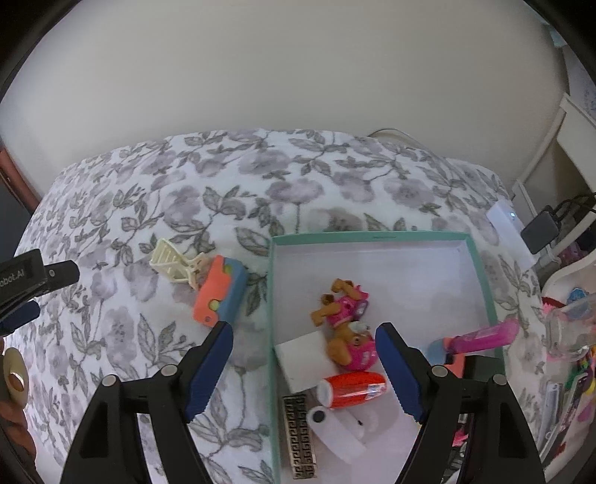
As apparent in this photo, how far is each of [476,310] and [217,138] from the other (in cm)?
47.8

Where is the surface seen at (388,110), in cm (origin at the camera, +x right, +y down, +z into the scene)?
(15.5, -27.0, 32.2)

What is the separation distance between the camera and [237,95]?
326mm

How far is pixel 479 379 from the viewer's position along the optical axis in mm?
146

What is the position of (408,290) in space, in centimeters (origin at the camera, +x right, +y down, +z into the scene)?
(11.2, 2.9, 22.0)

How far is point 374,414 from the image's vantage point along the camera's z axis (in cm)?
16.6

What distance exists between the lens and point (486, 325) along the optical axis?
0.615ft

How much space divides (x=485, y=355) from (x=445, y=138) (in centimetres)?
38.8

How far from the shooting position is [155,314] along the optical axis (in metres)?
0.212

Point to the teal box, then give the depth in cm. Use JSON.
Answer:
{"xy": [271, 298], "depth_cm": 19.9}

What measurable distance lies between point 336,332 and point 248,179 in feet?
0.762

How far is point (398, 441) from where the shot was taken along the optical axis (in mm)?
150

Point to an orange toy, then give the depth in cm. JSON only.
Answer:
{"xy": [218, 293], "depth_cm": 20.3}

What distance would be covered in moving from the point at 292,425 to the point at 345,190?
0.888 ft

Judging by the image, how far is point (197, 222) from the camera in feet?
0.872

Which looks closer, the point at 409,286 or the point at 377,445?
the point at 377,445

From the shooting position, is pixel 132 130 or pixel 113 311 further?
pixel 132 130

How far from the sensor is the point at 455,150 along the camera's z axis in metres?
0.351

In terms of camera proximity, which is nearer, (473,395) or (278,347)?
(473,395)
